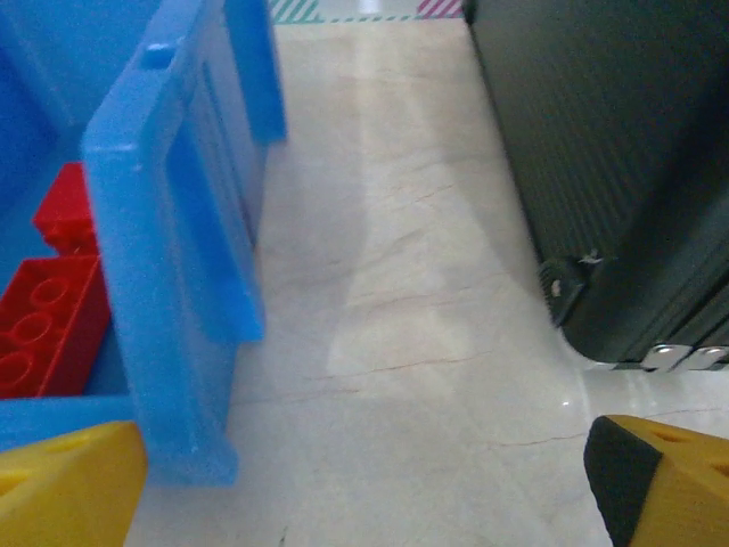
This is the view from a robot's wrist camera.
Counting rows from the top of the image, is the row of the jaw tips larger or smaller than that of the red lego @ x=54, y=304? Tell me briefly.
The row number is larger for the jaw tips.
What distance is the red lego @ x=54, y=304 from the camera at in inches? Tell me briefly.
Depth: 6.4 inches.
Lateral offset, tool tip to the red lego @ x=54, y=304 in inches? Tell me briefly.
Estimate: 4.5 inches left.
